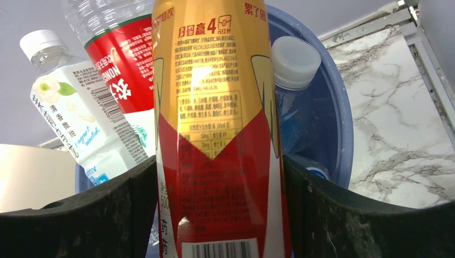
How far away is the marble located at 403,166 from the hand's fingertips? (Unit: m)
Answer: 0.325 meters.
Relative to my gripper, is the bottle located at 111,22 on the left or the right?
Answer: Left.
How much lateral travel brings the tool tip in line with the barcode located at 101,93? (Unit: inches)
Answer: 3.8 inches left.
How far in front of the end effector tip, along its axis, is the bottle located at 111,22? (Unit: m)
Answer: 0.067 meters.
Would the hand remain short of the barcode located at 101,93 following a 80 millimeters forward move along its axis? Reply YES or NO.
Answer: NO.
